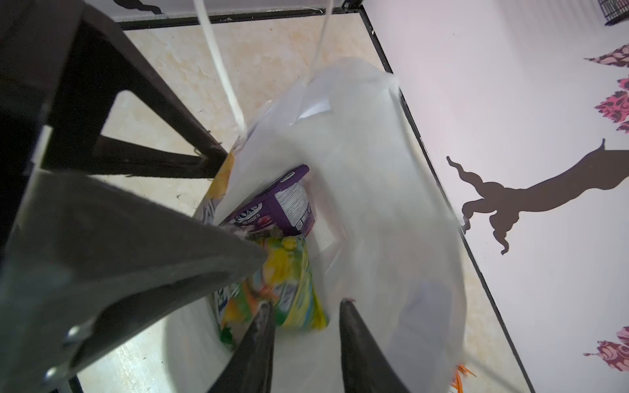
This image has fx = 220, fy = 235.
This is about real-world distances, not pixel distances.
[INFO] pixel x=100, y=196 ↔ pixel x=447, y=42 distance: 627 mm.
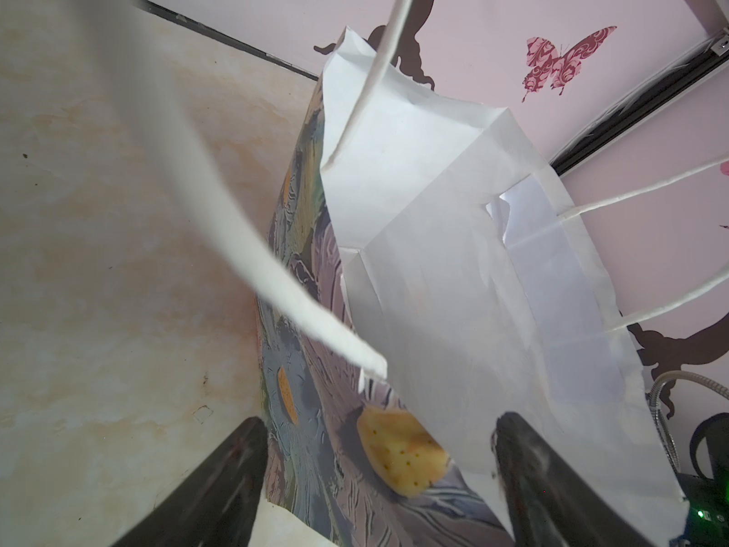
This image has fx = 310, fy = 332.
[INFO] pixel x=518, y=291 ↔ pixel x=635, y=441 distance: 90 mm.
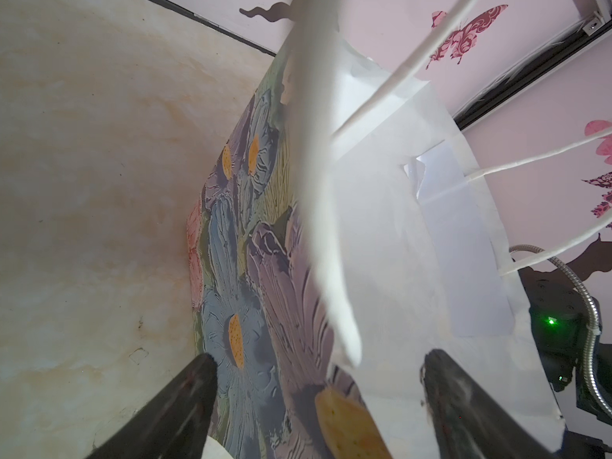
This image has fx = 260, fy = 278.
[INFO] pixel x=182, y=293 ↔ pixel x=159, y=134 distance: 194 mm.
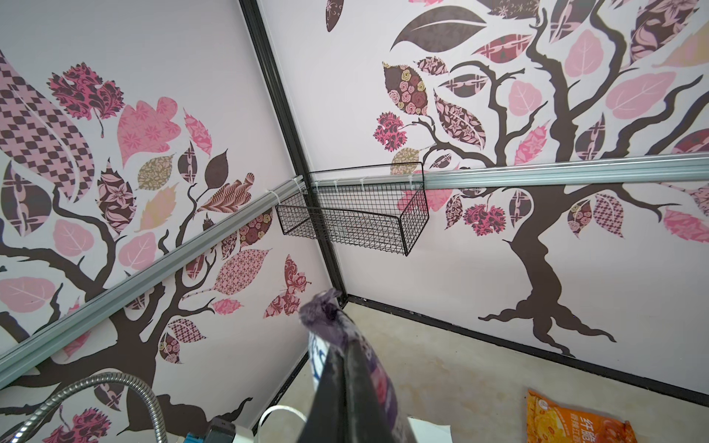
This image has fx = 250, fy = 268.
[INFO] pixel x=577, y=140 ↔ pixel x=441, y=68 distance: 260 mm.
